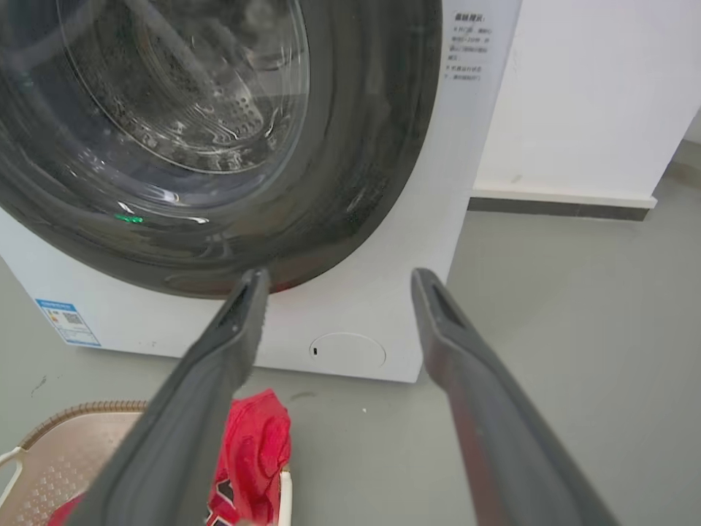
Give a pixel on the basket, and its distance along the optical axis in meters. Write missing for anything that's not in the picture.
66,454, 0.414 meters

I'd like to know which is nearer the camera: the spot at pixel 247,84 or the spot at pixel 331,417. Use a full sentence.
Between the spot at pixel 247,84 and the spot at pixel 331,417, the one that comes first in depth is the spot at pixel 247,84.

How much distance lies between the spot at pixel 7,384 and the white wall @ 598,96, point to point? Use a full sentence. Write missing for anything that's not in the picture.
The real-world distance between the spot at pixel 7,384 and the white wall @ 598,96 is approximately 1.298 meters.

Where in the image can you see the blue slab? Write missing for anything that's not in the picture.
missing

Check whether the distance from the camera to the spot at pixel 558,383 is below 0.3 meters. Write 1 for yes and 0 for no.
0

